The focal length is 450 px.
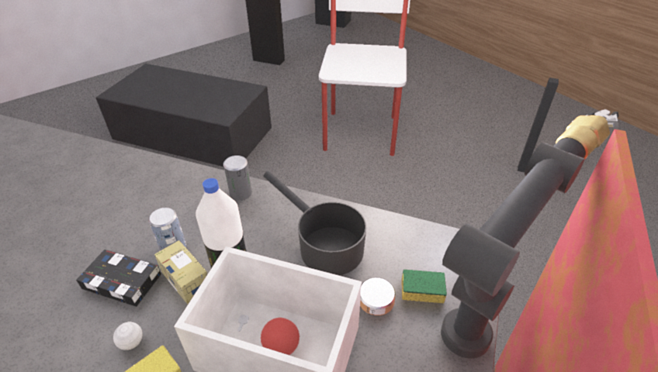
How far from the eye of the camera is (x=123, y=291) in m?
1.03

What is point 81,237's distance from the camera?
120.6 cm

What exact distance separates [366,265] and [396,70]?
1.42 meters

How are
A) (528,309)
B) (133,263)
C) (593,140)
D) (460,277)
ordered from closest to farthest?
(460,277) → (593,140) → (133,263) → (528,309)

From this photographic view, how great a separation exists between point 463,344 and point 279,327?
0.38 meters

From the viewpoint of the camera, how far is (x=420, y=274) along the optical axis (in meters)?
1.06

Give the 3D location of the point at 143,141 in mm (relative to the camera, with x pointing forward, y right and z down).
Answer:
(2535, -1051, -253)

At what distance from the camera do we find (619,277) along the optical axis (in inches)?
28.19

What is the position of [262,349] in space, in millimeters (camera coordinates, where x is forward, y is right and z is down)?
(781, -116, 286)

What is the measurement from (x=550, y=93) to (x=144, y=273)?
6.197 feet

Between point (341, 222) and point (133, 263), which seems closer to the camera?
point (133, 263)

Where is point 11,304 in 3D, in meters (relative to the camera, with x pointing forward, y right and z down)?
(1.050, -0.747, 0.278)

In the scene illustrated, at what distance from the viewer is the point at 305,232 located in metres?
1.18

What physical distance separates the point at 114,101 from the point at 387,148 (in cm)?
151.9

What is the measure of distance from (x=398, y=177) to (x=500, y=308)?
1536mm

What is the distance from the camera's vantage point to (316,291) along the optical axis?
36.84 inches

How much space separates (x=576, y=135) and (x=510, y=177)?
1.47 metres

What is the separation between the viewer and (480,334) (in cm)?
92.6

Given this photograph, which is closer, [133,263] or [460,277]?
[460,277]

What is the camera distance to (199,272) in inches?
40.55

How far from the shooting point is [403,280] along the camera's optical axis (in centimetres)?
104.9

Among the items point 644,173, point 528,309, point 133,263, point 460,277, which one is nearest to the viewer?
point 460,277

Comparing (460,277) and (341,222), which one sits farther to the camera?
(341,222)
